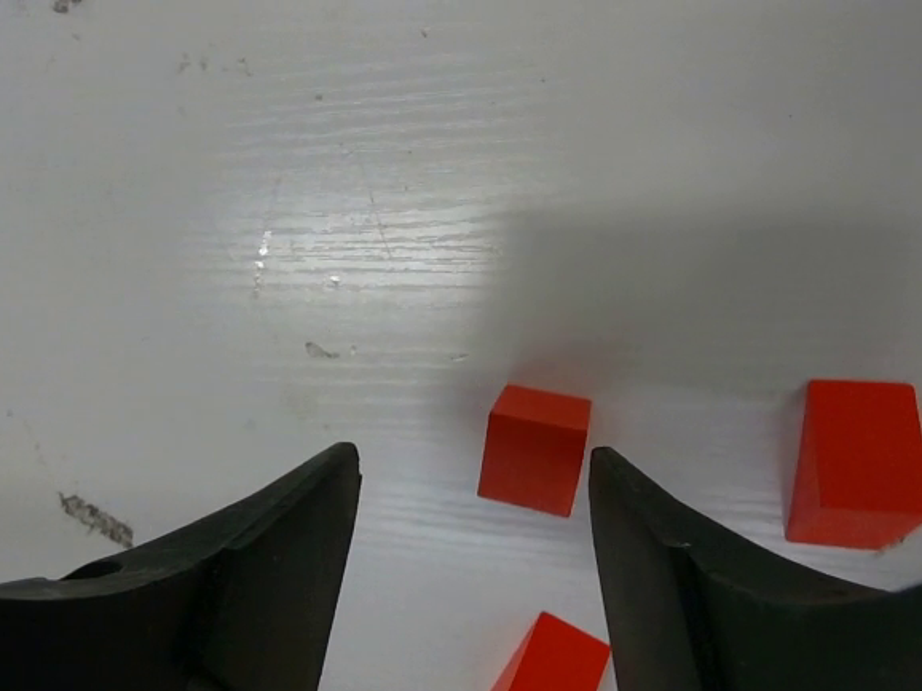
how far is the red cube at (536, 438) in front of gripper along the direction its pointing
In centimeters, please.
0.8cm

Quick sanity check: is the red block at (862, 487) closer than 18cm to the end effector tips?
yep

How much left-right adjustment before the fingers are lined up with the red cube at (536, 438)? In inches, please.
0.6in right

